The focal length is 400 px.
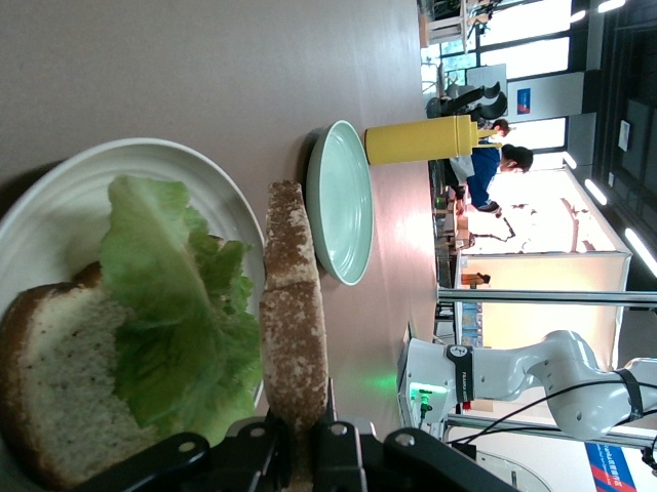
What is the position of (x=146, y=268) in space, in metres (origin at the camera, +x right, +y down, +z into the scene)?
(-0.088, 0.008, 0.187)

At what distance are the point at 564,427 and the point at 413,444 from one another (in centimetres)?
85.5

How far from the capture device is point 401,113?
98.2 centimetres

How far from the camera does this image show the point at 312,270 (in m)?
0.134

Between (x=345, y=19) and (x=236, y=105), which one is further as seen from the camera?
(x=345, y=19)

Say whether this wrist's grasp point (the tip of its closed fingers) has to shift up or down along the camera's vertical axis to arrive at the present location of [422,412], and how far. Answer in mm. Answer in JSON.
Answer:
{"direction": "down", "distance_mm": 301}

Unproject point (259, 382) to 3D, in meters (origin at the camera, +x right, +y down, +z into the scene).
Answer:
(-0.051, 0.094, 0.280)

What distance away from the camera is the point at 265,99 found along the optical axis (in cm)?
36.7

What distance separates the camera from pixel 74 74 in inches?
7.64

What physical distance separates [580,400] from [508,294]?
800 mm

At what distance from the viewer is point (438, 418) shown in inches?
36.14

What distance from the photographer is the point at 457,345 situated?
92.6 centimetres

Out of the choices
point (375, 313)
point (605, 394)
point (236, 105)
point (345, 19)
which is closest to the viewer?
point (236, 105)

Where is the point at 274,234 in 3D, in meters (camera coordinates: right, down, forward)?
(-0.021, -0.006, 0.147)

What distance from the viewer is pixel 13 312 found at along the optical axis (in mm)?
160

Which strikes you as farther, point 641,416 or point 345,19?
point 641,416

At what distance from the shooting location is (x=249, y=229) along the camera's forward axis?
0.299 m

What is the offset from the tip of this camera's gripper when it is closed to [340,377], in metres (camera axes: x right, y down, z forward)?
(0.022, 0.107, 0.364)

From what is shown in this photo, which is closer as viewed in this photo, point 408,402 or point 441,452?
point 441,452

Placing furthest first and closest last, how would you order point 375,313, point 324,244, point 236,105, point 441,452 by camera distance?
point 375,313 → point 324,244 → point 236,105 → point 441,452

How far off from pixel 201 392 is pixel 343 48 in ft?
1.727

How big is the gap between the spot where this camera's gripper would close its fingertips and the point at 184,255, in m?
0.092

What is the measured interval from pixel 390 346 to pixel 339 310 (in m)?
0.318

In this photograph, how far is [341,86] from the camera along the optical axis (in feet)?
1.859

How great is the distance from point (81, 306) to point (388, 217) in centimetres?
69.1

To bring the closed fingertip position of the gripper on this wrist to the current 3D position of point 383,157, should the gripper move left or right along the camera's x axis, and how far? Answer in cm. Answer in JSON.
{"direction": "right", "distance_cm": 9.7}

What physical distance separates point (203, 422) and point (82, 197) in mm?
133
